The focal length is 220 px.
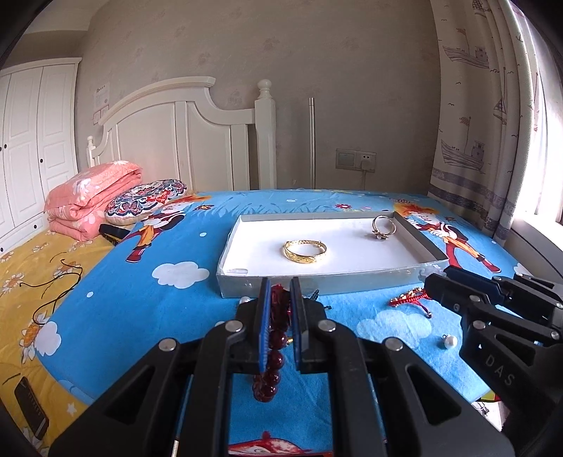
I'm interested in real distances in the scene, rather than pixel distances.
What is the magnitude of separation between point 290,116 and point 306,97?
0.12 meters

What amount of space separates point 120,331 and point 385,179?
1.01 meters

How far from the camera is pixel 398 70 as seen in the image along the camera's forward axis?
2.110 ft

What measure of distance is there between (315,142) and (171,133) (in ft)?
2.42

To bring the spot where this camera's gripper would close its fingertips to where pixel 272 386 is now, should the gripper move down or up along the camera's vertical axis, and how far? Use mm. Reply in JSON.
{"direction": "down", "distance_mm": 50}

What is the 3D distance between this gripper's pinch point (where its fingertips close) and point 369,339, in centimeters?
11.7

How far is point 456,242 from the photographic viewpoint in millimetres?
328

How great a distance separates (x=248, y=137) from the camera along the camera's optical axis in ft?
2.96

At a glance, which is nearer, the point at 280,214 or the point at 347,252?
the point at 347,252

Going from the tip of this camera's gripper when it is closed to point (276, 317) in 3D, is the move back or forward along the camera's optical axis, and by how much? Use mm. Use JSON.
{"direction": "back", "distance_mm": 25}

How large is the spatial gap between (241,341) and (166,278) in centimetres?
24.2

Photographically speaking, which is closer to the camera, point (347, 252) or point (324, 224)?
point (347, 252)

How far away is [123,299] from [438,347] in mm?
366

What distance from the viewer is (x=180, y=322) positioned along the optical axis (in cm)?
19.6

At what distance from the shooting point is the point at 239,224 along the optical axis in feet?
1.19

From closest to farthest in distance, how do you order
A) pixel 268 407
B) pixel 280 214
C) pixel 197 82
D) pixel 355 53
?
pixel 268 407 → pixel 280 214 → pixel 355 53 → pixel 197 82

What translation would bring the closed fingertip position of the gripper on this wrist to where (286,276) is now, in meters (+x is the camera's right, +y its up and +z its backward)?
(0.006, -0.011, -0.088)

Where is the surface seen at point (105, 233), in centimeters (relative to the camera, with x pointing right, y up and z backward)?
(-73.3, -1.0, -69.2)

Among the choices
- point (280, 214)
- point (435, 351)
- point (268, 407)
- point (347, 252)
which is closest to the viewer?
point (268, 407)

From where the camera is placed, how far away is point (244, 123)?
862mm

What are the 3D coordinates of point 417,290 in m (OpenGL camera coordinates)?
(0.164, -0.071, -0.217)

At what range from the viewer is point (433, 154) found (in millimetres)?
756

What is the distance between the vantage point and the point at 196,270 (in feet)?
0.93

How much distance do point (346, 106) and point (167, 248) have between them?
2.801 ft

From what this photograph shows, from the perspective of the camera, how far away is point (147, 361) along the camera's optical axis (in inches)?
1.93

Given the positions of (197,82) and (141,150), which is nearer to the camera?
(197,82)

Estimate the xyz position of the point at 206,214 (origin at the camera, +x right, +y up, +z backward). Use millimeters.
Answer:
(-165, 37, -460)
